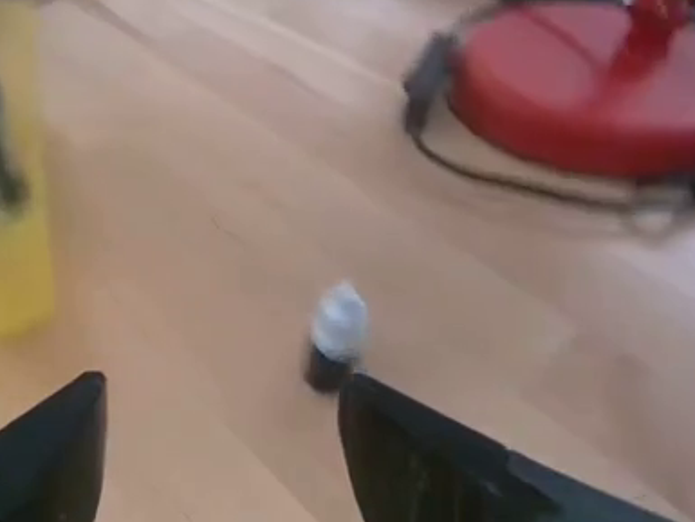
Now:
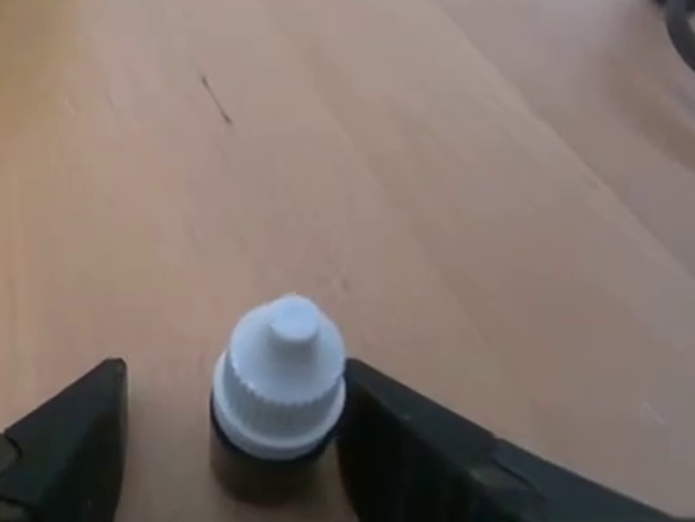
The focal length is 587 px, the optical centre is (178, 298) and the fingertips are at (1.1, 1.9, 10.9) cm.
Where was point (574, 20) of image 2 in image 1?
[373, 145]
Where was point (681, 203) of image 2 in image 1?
[459, 226]
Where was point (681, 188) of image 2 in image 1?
[456, 219]
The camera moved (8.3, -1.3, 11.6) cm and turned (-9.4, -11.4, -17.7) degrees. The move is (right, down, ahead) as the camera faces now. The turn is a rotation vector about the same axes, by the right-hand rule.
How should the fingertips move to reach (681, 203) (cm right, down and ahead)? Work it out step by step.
In image 1: (459, 226)
Lens distortion: too large to triangulate
Depth by eye ≈ 10.5 cm
Right of the camera = (x − centre x) × depth ÷ focal length = (681 − 178) × 10.5 ÷ 587 = 9.0 cm
Down from the camera = (y − centre y) × depth ÷ focal length = (203 − 298) × 10.5 ÷ 587 = -1.7 cm
Offset = (right, down, depth) − fingertips = (9.0, -1.7, 10.5) − (1.1, 1.9, 10.9) = (7.9, -3.6, -0.4) cm
If I closed now, would that point be between the fingertips? no
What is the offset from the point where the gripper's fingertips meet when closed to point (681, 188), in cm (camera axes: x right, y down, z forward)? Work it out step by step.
In image 1: (456, 219)
Lens distortion: too large to triangulate
Depth by eye ≈ 10.6 cm
Right of the camera = (x − centre x) × depth ÷ focal length = (681 − 178) × 10.6 ÷ 587 = 9.1 cm
Down from the camera = (y − centre y) × depth ÷ focal length = (188 − 298) × 10.6 ÷ 587 = -2.0 cm
Offset = (right, down, depth) − fingertips = (9.1, -2.0, 10.6) − (1.1, 1.9, 10.9) = (8.0, -3.9, -0.3) cm
If I closed now, would that point be between the fingertips? no
